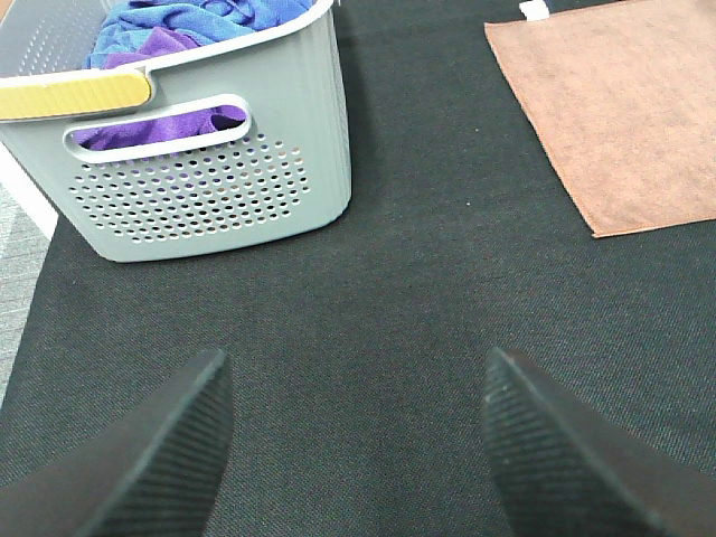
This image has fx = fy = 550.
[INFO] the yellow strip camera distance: 0.330 metres.
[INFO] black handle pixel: Can't see any black handle.
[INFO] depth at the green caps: Not in this picture.
